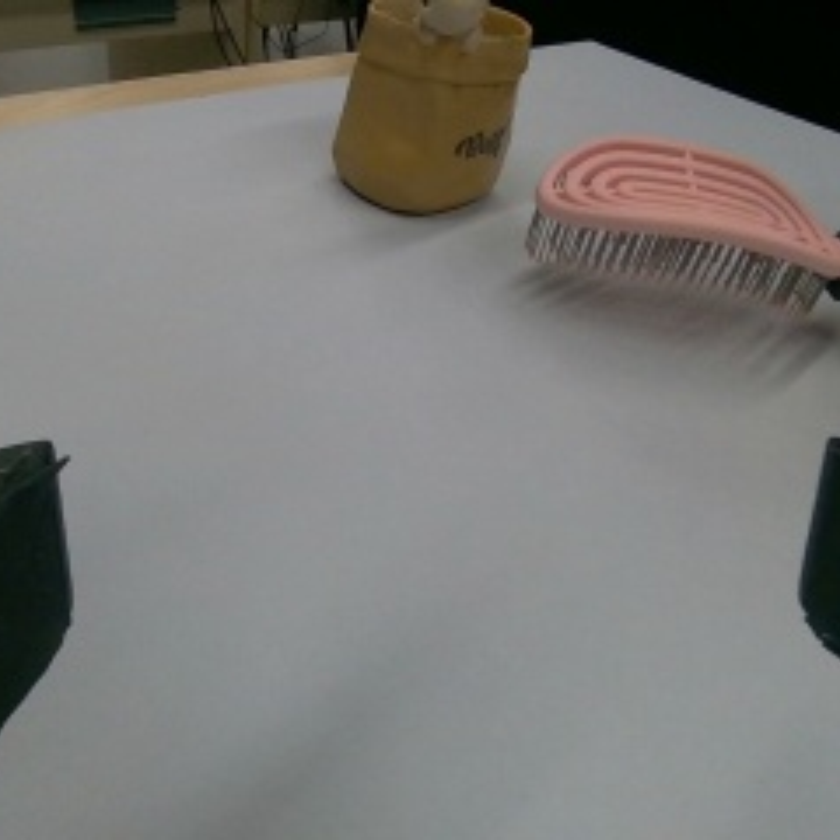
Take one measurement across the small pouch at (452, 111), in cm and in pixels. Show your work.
Actual size ~ 7.3 cm
Edge pixels: (351, 86), (507, 125)
Apparent size = sqrt((507 - 351)**2 + (125 - 86)**2) = 161 px
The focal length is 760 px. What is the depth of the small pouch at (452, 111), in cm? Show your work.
Depth = focal length * actual size / apparent size = 760 * 7.3 / 161 = 34.5 cm
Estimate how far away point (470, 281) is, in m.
0.314
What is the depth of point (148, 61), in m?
1.826
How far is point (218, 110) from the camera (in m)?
0.425
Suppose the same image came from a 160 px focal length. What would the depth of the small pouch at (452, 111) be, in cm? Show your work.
Depth = focal length * actual size / apparent size = 160 * 7.3 / 161 = 7.3 cm
